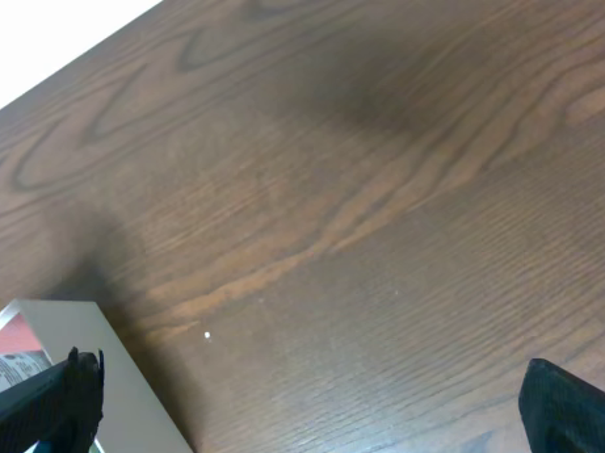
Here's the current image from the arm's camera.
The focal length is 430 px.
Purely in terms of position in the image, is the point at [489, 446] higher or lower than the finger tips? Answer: lower
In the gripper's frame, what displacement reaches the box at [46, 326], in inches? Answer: 8.7 inches to the left, 5.6 inches down and 8.4 inches forward
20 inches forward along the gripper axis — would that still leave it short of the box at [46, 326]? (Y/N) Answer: N
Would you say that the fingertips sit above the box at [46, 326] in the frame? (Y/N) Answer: N
